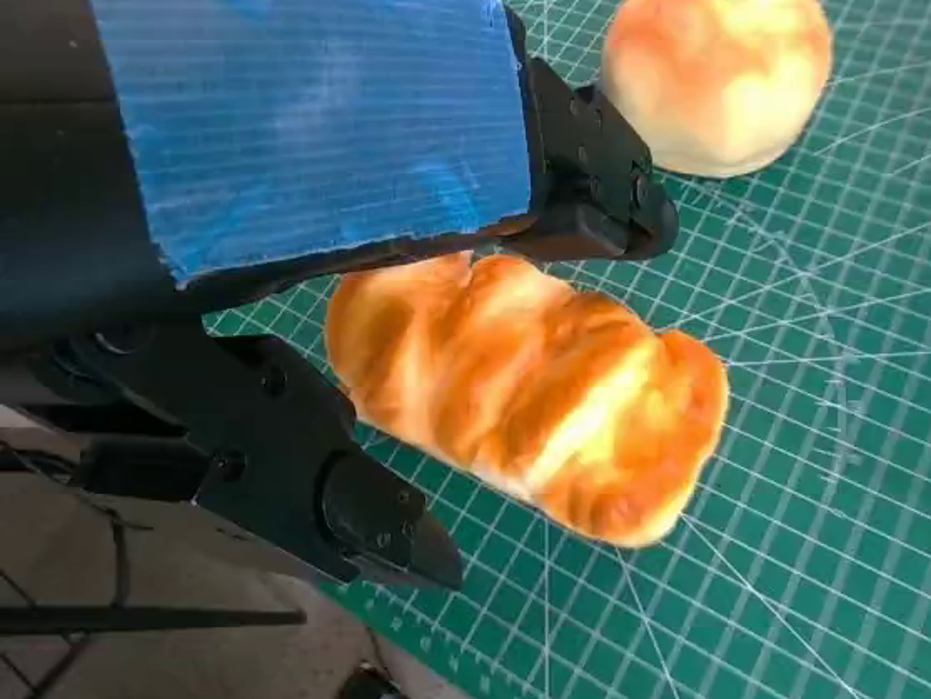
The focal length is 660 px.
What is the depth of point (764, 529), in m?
0.176
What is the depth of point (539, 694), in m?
0.165
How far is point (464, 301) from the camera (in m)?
0.166
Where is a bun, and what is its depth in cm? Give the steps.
Pixel: (718, 59)
Opposite edges: (601, 66), (831, 66)
Apparent size = 831 − 601 = 230 px
Actual size ≈ 7.4 cm
Distance from the camera = focal length × actual size / apparent size = 660 × 7.4 / 230 = 21.2 cm
